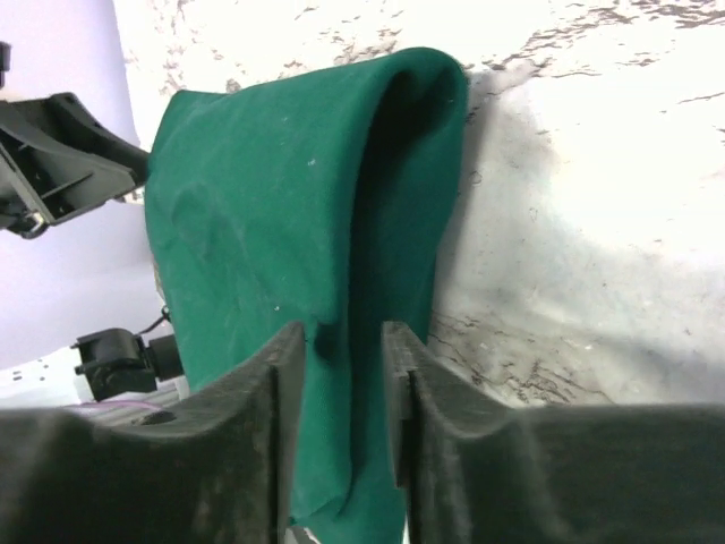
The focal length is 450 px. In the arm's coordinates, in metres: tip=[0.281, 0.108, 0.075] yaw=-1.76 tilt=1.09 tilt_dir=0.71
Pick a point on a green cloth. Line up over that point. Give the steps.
Green cloth: pixel (300, 193)
Going straight down, the gripper lands at: (347, 327)
Offset right in the image ≈ -0.019 m
Offset up in the image ≈ 0.043 m
Image right, in the arm's axes = (cos(yaw), sin(yaw)) = (cos(-1.76), sin(-1.76)) = (-0.188, -0.982)
Image up, in the arm's axes = (-sin(yaw), cos(yaw)) = (0.982, -0.188)
Move = offset right * image right + offset up * image up = -0.019 * (-0.188, -0.982) + 0.043 * (0.982, -0.188) = (0.046, 0.011) m
Goal = tip + move = (0.281, 0.108) + (0.046, 0.011) = (0.327, 0.119) m
Length of the move = sqrt(0.046^2 + 0.011^2) = 0.047 m
Lined up before moving (within 0.02 m)? 0.047 >= 0.02, so no
